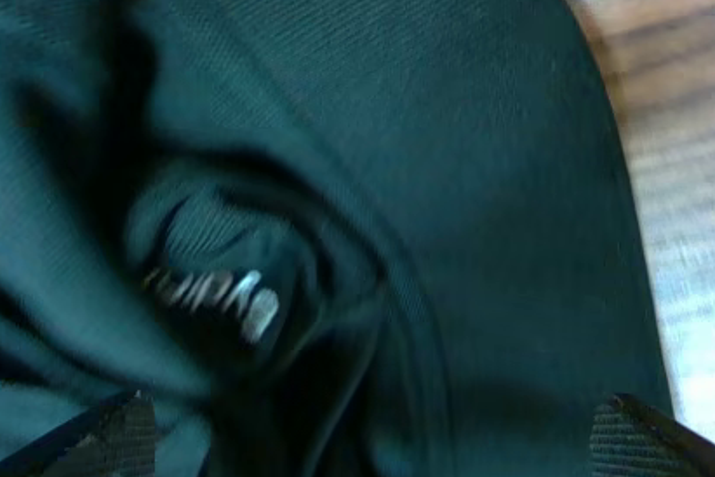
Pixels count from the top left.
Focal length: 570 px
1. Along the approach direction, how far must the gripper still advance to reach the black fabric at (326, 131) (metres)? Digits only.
0.053
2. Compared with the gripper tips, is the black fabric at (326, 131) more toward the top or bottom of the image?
top
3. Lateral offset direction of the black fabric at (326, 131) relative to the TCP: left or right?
left
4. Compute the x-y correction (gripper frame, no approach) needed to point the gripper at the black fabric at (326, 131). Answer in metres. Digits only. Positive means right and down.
-0.011, -0.035
